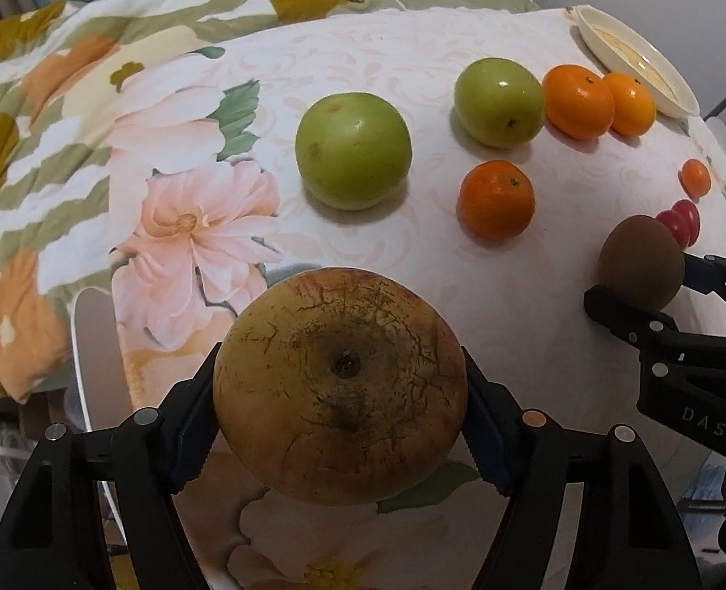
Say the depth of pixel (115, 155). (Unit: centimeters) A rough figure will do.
16
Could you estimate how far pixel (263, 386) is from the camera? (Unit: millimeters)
71
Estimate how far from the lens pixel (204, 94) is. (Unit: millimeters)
177
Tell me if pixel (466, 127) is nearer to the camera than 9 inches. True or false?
true
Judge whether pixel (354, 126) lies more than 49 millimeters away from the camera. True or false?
true
